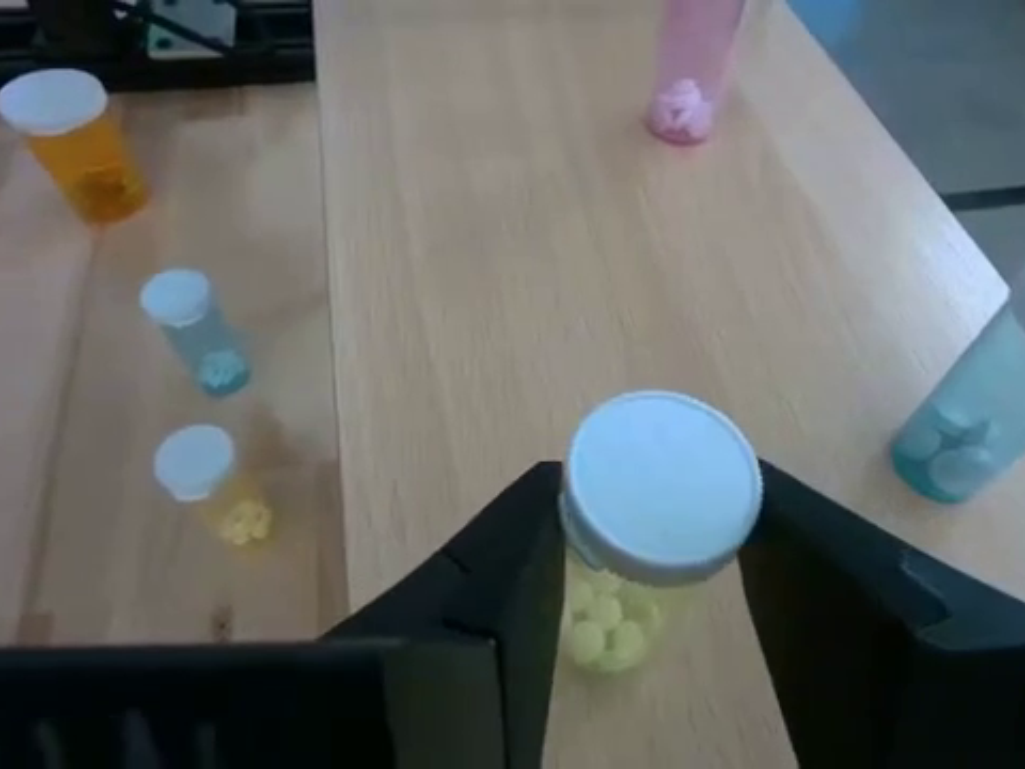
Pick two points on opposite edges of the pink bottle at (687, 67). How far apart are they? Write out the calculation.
True size ≈ 2.1 cm
Edges: (659, 61), (724, 75)
Size in the image = √((724 − 659)² + (75 − 61)²) = 66 px
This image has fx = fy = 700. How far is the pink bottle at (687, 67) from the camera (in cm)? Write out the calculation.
Depth = focal length × true size / size in the image = 700 × 2.1 / 66 = 22.3 cm
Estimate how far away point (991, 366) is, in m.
0.138
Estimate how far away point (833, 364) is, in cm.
18.5
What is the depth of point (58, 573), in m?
0.274
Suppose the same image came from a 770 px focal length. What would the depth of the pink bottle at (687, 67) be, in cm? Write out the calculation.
Depth = focal length × true size / size in the image = 770 × 2.1 / 66 = 24.5 cm
